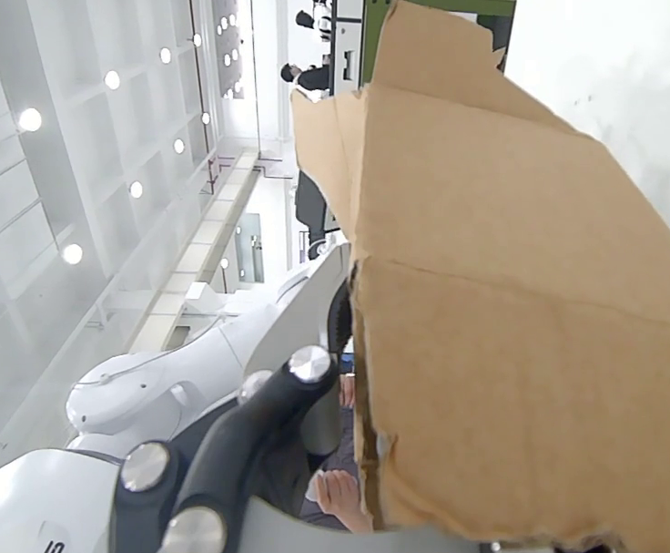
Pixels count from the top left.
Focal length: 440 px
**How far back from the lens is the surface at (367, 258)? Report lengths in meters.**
approx. 0.074m

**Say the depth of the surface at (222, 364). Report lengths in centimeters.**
approx. 59.0cm

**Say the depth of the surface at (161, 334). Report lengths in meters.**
approx. 5.840m

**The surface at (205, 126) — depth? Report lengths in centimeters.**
approx. 749.0cm

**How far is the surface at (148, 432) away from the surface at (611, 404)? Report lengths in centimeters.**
approx. 60.2cm

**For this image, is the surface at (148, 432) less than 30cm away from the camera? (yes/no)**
no

